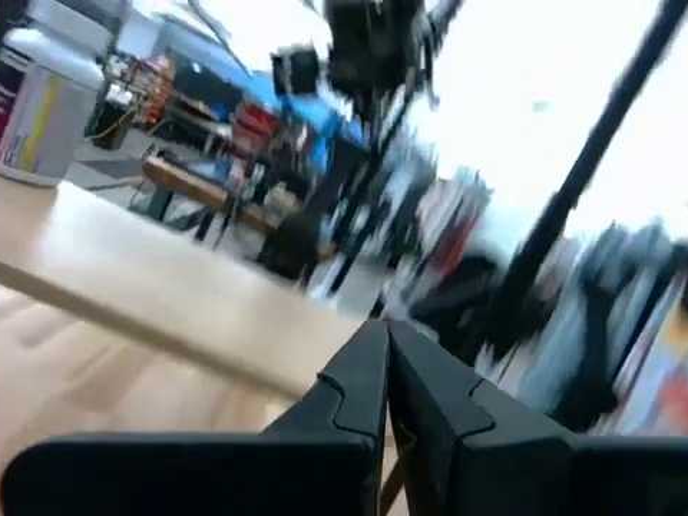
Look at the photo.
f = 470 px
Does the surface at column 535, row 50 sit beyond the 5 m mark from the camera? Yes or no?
No
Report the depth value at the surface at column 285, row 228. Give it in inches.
I'd say 29.3 in.
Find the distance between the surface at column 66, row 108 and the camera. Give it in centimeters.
The surface at column 66, row 108 sits about 35.3 cm away.
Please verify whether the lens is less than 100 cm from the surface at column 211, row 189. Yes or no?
No
